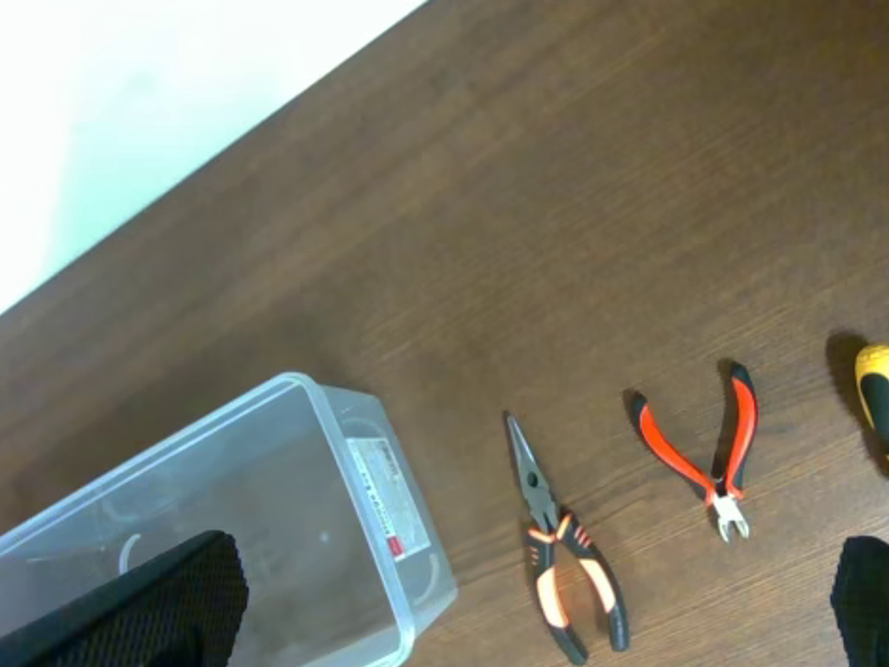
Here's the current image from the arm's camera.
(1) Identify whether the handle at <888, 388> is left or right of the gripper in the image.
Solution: Right.
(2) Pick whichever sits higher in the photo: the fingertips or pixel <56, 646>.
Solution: The fingertips.
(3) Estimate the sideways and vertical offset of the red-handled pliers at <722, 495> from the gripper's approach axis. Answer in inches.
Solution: Right: 4.5 inches; down: 7.1 inches.
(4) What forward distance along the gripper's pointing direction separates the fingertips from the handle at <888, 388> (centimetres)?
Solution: 23.8 centimetres.
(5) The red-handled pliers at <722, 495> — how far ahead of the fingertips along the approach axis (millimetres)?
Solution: 242 millimetres.
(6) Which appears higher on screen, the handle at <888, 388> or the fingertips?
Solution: The handle at <888, 388>.
